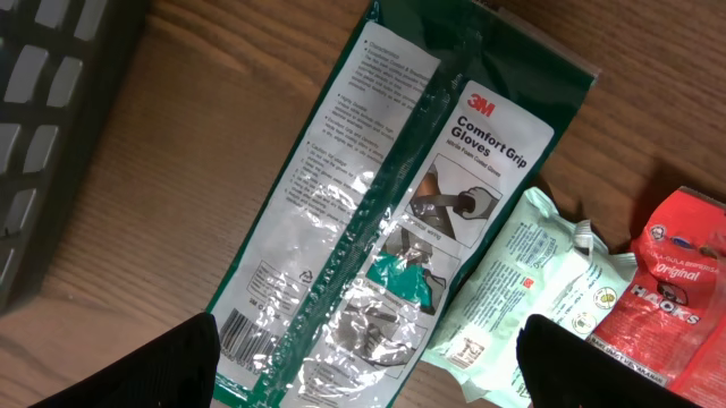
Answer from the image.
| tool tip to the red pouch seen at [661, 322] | 8.0 in |
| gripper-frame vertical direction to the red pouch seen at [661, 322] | down |
